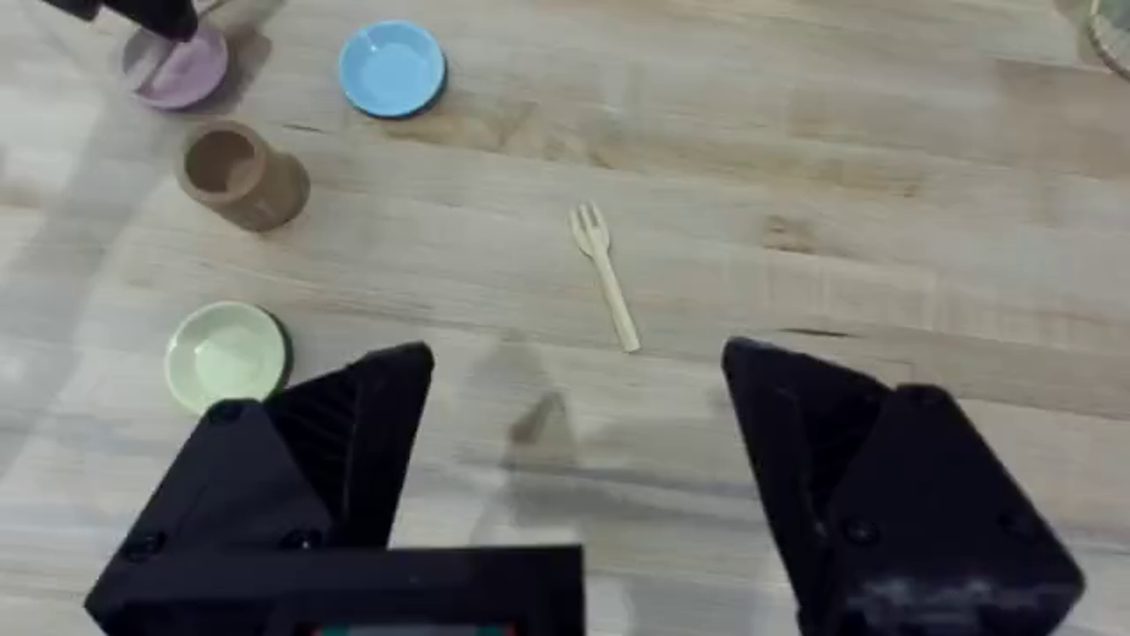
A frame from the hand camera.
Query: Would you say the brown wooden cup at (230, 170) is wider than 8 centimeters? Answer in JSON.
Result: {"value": false}
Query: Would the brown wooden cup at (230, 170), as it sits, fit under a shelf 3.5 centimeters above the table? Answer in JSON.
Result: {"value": false}
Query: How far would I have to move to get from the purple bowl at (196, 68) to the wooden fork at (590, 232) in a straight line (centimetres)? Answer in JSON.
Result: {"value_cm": 32.0}
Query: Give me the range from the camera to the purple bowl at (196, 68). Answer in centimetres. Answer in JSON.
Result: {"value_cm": 48.3}
